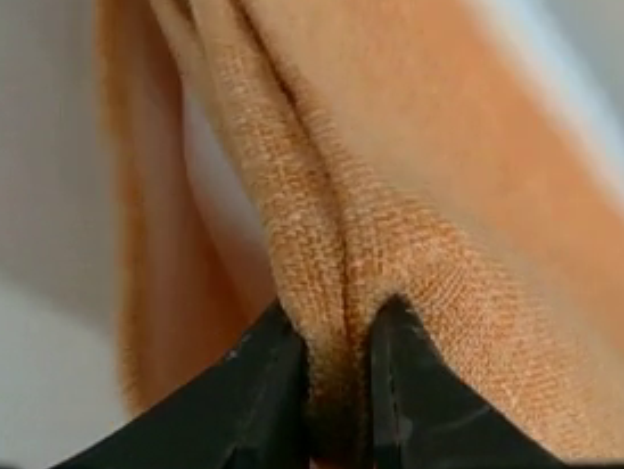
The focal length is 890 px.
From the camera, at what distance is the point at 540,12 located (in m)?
0.517

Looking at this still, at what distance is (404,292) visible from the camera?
0.484ft

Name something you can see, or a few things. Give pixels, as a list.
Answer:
- cloth [342,158]

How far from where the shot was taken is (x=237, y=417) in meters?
0.092

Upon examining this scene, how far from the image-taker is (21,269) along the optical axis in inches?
11.37

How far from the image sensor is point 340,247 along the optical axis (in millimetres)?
152

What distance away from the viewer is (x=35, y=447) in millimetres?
289
